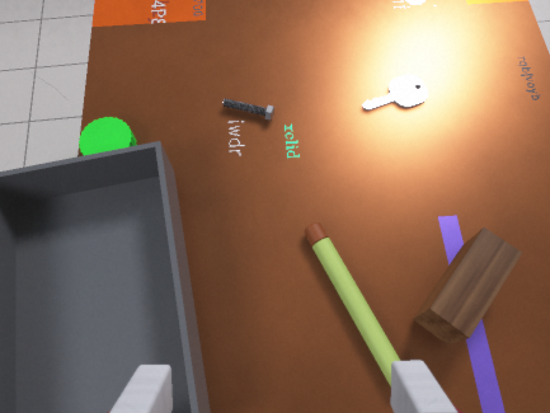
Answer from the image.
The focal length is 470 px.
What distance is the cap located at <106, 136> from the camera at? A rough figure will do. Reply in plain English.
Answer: The cap located at <106, 136> sits about 12 inches away.
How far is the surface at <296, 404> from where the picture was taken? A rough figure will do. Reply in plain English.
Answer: That's 10 inches.
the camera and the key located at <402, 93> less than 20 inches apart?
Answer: yes
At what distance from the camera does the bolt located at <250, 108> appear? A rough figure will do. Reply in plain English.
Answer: Around 12 inches.
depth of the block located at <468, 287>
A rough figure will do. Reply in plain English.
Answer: It's 9 inches away.
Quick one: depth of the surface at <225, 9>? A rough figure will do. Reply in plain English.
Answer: It's 14 inches away.
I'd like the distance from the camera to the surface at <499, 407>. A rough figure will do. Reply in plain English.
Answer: I'd estimate 10 inches.
